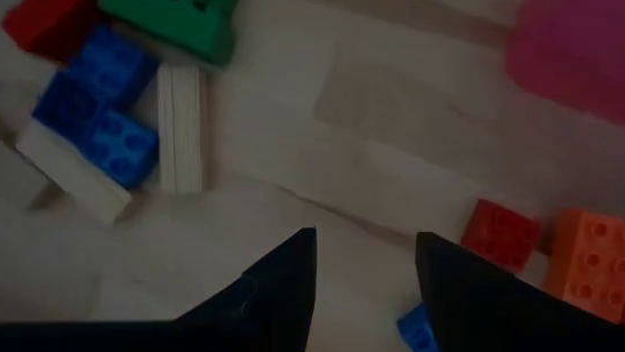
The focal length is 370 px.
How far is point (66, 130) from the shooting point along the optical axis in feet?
0.707

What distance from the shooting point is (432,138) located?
0.724 feet

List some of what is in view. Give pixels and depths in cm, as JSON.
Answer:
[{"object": "tan block", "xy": [181, 126], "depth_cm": 21.7}]

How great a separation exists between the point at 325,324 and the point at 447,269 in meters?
0.164

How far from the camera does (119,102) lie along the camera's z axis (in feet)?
0.714

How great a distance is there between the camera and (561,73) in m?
0.212

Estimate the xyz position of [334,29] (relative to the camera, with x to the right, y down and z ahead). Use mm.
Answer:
(14, -88, 224)

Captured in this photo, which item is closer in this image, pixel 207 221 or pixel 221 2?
pixel 221 2

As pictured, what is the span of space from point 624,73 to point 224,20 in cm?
23.4

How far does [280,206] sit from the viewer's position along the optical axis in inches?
9.01

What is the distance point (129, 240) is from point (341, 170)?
13.8 cm

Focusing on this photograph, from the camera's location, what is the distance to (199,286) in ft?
0.767

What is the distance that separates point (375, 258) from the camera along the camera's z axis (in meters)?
0.225

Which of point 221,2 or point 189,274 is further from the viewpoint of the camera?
point 189,274

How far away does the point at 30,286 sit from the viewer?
9.55 inches

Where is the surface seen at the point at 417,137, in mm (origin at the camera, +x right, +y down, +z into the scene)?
(64, -23, 221)

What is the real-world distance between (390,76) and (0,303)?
0.281 meters
